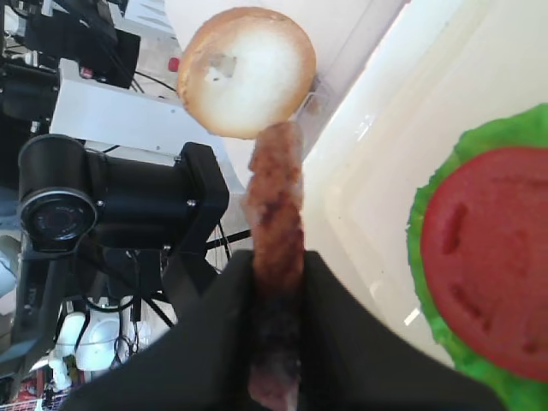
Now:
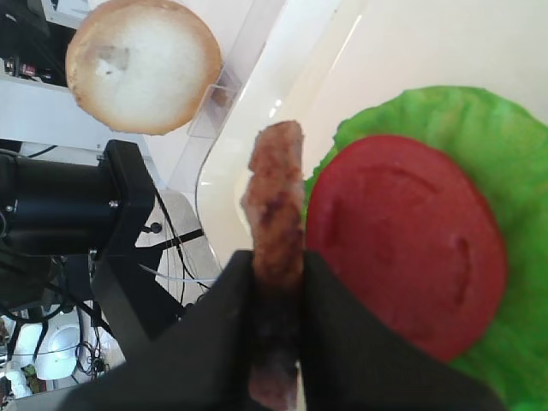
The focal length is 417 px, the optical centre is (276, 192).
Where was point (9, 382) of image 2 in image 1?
[51, 370]
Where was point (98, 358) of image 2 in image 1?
[135, 352]
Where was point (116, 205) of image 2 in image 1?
[194, 204]
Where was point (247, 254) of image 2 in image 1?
on the gripper
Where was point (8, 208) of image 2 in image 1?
[99, 203]
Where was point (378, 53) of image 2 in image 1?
[498, 66]
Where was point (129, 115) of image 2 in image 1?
[227, 119]
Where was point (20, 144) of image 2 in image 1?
[84, 142]
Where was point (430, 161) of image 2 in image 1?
out of view
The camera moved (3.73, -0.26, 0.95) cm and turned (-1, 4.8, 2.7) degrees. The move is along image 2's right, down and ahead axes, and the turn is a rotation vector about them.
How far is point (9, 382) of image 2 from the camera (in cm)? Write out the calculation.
Same point in image 1: (51, 370)
Lens distortion: small
With the camera's turn undone = (51, 370) rotated by (1, -4.8, -2.7) degrees = (15, 382)
Disparity in x = 15 - 9 = 6 px, too small to triangulate
Depth by eye ≈ 309.1 cm
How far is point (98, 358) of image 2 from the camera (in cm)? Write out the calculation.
Same point in image 1: (135, 352)
Lens distortion: small
With the camera's turn undone = (135, 352) rotated by (1, -4.8, -2.7) degrees = (104, 356)
Disparity in x = 104 - 98 = 6 px, too small to triangulate
Depth by eye ≈ 330.5 cm
